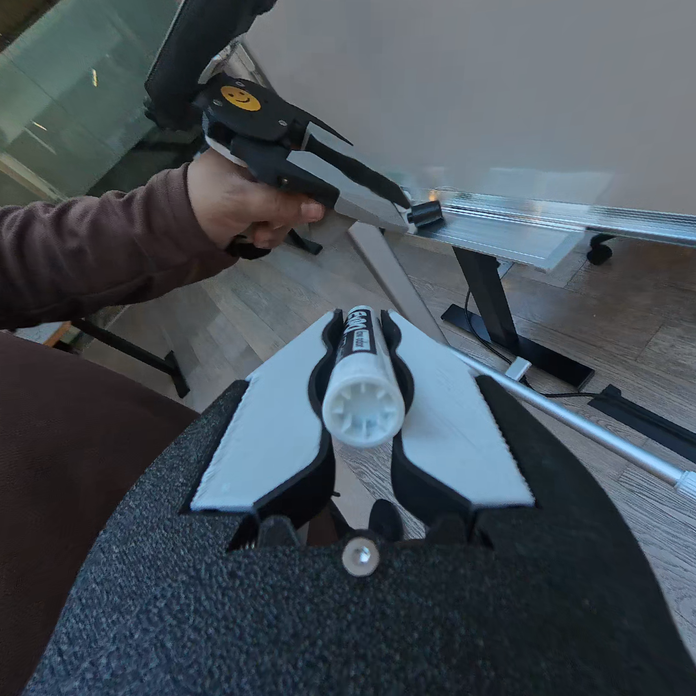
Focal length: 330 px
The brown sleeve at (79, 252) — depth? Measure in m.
0.290
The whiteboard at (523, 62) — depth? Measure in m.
0.156
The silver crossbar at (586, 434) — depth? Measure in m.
0.477
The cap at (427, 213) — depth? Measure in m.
0.272
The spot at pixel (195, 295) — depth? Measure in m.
2.949
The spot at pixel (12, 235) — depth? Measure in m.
0.286
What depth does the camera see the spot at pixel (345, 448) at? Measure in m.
1.283
